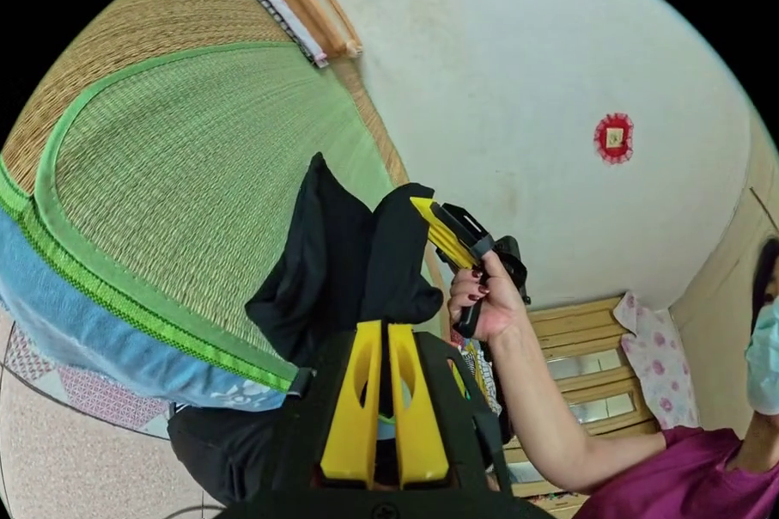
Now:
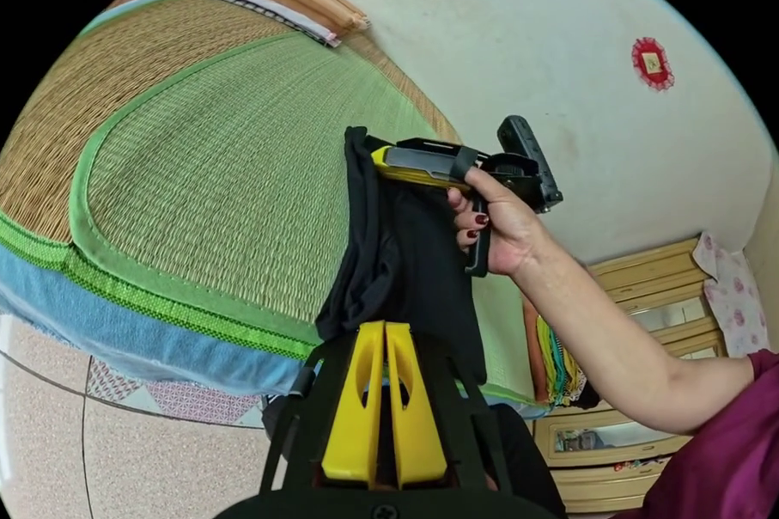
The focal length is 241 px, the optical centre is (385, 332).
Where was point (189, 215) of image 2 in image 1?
[135, 199]
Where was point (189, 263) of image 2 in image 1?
[124, 246]
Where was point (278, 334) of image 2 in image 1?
[191, 334]
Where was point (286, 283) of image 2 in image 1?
[208, 286]
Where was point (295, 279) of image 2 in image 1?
[218, 284]
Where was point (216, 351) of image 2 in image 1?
[131, 340]
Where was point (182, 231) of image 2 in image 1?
[125, 213]
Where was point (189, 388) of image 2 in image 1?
[98, 382]
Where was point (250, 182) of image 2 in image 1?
[198, 181]
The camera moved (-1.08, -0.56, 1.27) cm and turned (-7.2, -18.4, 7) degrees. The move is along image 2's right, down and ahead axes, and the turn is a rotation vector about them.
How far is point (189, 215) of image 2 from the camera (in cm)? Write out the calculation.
Same point in image 1: (135, 199)
Lens distortion: too large to triangulate
Depth by eye ≈ 11.9 cm
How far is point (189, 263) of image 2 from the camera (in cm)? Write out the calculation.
Same point in image 1: (124, 246)
Lens distortion: too large to triangulate
Depth by eye ≈ 11.8 cm
